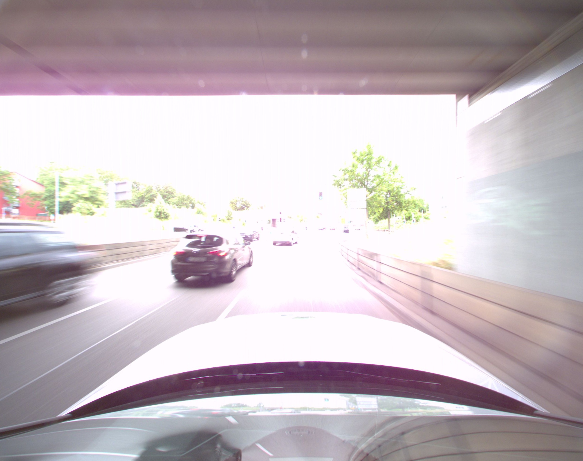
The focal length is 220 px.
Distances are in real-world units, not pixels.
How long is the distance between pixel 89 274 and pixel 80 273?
0.51 feet

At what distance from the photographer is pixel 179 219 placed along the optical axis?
59390 millimetres

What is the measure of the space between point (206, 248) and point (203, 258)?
28cm

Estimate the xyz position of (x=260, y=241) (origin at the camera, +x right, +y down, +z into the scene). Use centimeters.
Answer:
(-396, 134, 2455)

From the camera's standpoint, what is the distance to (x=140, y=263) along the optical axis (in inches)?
381

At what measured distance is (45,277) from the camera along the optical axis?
413 centimetres

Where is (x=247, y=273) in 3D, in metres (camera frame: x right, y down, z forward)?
(-1.75, 1.56, 7.84)

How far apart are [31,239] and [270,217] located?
69.5 m

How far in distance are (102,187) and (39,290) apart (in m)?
18.3

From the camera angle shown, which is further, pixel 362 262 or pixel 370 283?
pixel 362 262

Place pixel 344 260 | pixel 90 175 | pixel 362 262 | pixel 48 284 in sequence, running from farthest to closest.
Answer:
pixel 90 175
pixel 344 260
pixel 362 262
pixel 48 284

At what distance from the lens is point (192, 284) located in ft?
20.2

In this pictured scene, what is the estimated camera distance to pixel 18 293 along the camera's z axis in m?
3.74

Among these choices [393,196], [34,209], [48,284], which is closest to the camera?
[48,284]

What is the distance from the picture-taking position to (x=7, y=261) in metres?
3.58

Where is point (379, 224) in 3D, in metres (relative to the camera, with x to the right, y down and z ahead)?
(23.45, -1.30, 60.98)

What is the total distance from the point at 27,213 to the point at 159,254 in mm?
82780

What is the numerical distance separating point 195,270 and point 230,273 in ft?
3.19

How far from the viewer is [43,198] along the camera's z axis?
58.6 m

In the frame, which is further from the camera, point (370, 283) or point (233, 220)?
point (233, 220)

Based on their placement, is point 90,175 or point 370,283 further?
point 90,175

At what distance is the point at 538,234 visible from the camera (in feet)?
13.6

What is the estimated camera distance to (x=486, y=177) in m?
5.21
